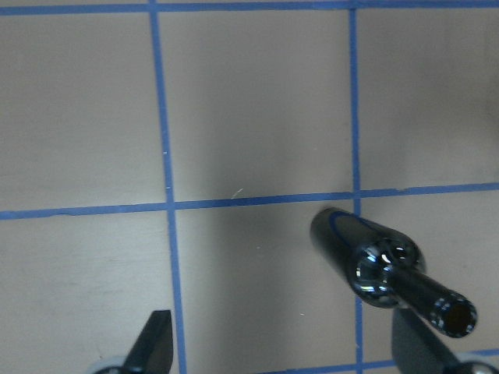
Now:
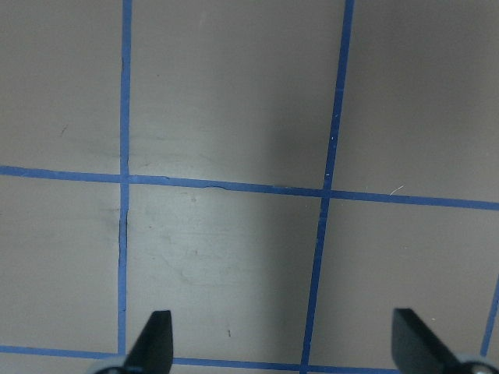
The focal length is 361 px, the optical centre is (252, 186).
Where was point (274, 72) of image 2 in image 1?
[99, 100]
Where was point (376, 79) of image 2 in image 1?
[196, 94]
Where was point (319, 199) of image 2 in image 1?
[164, 212]
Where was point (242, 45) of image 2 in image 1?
[63, 79]
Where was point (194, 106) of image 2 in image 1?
[26, 140]
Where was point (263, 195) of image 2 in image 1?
[109, 216]
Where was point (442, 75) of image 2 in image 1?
[256, 83]
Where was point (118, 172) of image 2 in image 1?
out of view
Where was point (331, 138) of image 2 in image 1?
[165, 153]
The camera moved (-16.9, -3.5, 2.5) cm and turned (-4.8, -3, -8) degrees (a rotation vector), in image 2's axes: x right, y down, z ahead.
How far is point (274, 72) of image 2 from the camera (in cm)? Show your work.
In image 1: (99, 100)
Lens distortion: small
Corrected for the turn = (99, 100) rotated by (4.8, 3, 8) degrees = (133, 50)
Disparity in x = 133 - 274 = -141 px
Pixels from centre = 133 - 252 = -119 px
Depth = (focal length * move right - pixels from centre * move ahead) / disparity = (361 * (-16.9) - (-119) * 2.5) / (-141) = (-6100.9 - (-297.5)) / (-141) = -5803.4 / (-141) = 41.2 cm
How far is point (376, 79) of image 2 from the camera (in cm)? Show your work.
In image 1: (196, 94)
Lens distortion: small
Corrected for the turn = (196, 94) rotated by (4.8, 3, 8) degrees = (230, 56)
Disparity in x = 230 - 376 = -146 px
Pixels from centre = 230 - 252 = -22 px
Depth = (focal length * move right - pixels from centre * move ahead) / disparity = (361 * (-16.9) - (-22) * 2.5) / (-146) = (-6100.9 - (-55)) / (-146) = -6045.9 / (-146) = 41.4 cm
